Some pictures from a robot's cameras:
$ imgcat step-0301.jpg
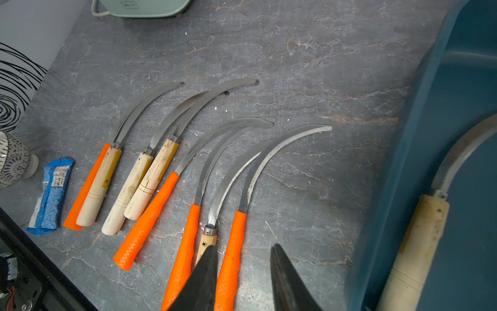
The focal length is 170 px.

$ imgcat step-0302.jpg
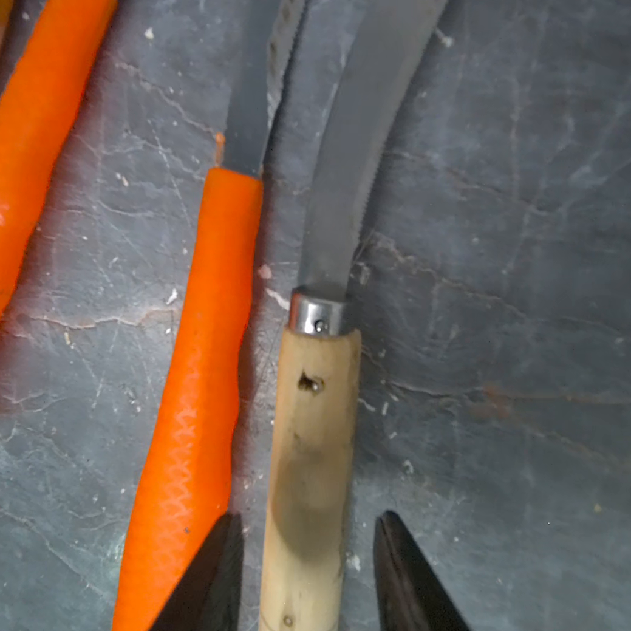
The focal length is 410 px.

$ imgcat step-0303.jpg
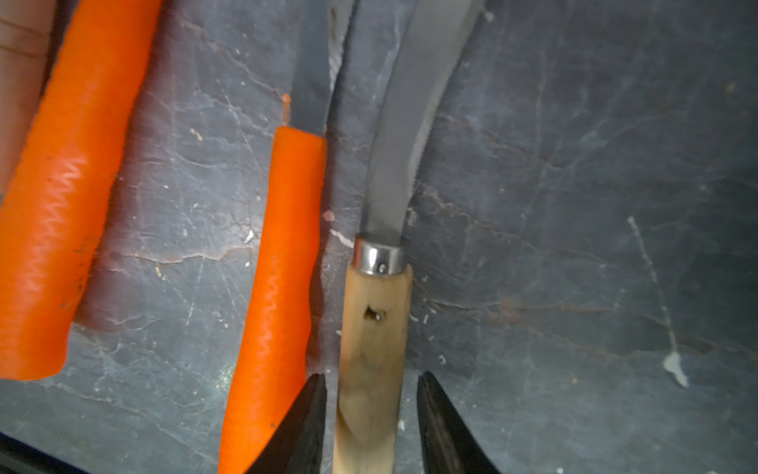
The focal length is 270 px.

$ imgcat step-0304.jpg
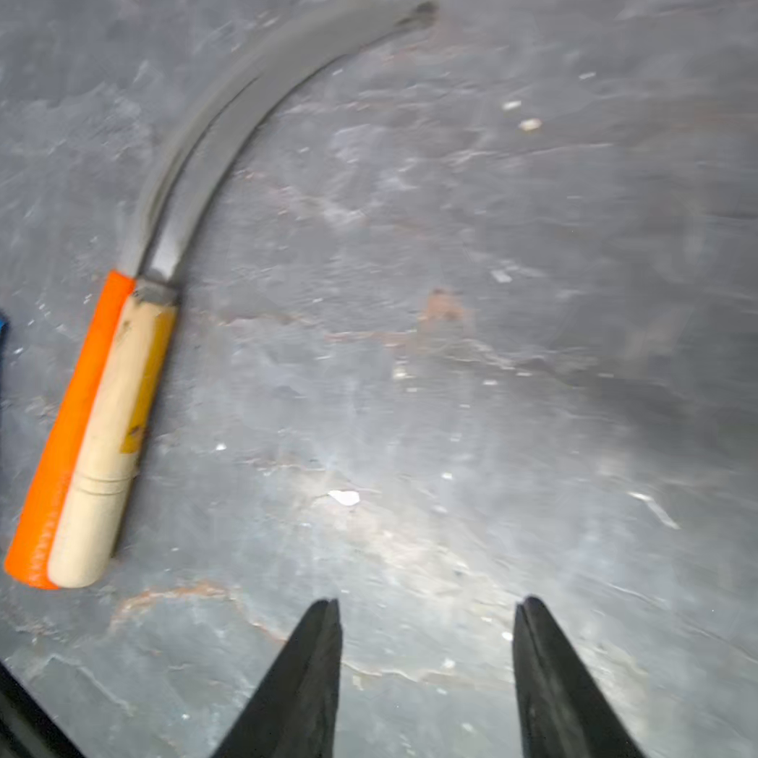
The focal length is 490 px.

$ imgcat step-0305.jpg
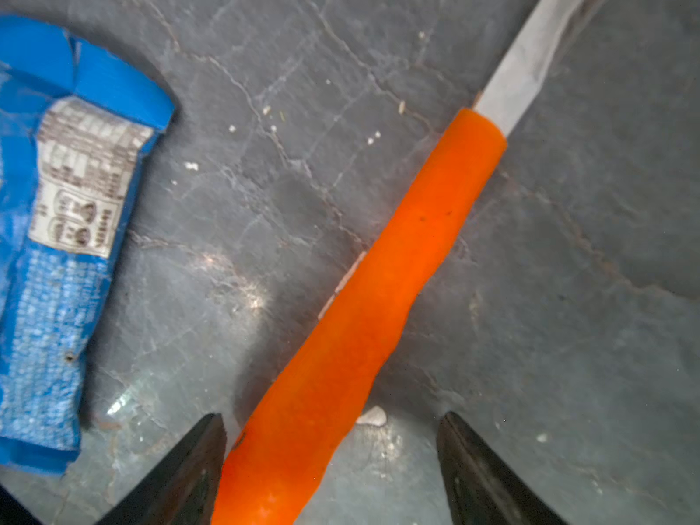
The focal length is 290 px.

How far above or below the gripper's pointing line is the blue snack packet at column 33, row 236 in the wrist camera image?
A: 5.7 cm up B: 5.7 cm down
A: 5.7 cm up
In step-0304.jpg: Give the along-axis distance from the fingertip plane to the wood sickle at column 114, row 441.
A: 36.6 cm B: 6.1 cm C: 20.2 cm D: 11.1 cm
D: 11.1 cm
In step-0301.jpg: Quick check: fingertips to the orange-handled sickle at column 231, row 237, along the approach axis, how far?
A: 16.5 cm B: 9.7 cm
B: 9.7 cm
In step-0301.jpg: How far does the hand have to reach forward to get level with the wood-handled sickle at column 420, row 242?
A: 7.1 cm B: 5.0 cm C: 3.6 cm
B: 5.0 cm
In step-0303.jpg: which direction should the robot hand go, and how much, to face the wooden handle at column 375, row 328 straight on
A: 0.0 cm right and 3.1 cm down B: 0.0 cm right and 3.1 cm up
B: 0.0 cm right and 3.1 cm up
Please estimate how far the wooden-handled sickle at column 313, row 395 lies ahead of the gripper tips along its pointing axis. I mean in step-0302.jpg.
1.6 cm.
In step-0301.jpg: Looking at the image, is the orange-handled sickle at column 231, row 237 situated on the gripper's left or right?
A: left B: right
A: left
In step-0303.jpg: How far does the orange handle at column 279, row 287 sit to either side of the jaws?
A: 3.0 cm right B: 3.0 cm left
B: 3.0 cm left
